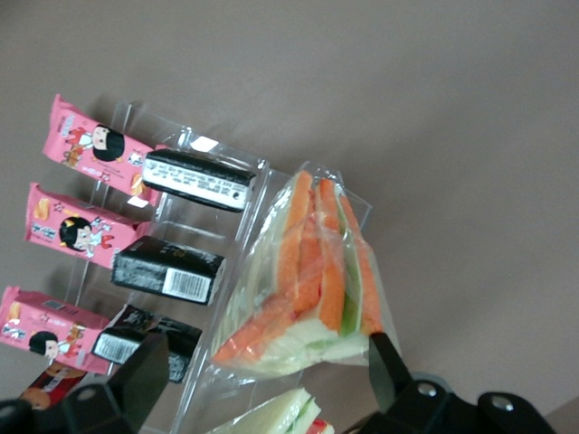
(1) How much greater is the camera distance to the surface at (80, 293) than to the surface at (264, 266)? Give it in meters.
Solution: 0.235 m
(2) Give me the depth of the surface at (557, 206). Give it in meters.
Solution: 0.397 m
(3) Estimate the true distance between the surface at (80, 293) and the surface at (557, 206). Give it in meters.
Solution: 0.564 m
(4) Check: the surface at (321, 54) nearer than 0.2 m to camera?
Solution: no
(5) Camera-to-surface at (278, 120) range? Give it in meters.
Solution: 0.373 m
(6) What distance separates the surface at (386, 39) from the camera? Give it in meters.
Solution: 0.360 m
